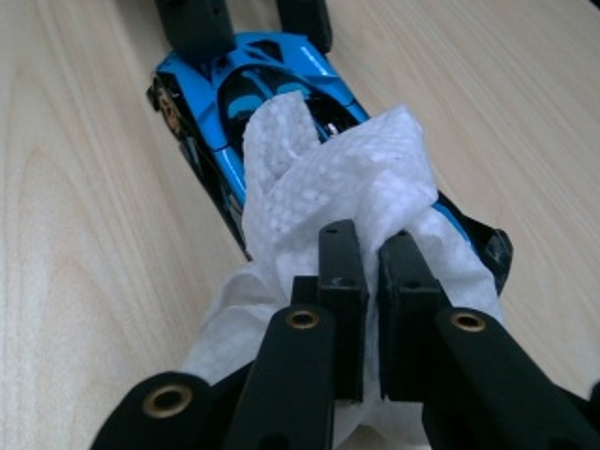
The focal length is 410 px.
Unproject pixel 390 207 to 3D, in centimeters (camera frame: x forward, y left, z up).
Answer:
(9.5, -2.2, 0.4)

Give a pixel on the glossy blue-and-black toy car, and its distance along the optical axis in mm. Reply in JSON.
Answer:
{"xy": [233, 85], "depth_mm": 170}

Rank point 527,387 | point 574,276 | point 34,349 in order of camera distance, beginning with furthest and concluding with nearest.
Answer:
1. point 574,276
2. point 34,349
3. point 527,387

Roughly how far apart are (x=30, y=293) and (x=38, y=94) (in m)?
0.079

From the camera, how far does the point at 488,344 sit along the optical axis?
6.1 cm

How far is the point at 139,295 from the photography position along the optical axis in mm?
126

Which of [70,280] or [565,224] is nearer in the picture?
[70,280]

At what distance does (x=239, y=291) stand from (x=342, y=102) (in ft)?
0.350

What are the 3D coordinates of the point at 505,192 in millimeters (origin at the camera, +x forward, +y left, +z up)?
(202, -105, 17)

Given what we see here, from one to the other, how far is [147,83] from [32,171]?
0.060 meters

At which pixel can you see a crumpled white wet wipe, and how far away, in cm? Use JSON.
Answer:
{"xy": [345, 188], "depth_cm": 10.2}

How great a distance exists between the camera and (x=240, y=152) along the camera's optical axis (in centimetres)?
15.7

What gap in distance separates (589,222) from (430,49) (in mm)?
141

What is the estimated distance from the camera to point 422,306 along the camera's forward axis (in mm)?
71

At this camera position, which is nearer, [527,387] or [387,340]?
[527,387]

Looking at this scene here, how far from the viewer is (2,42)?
0.162m

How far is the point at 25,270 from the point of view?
0.121 meters

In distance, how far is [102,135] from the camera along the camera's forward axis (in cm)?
15.2

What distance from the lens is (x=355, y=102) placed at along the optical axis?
18.2 cm
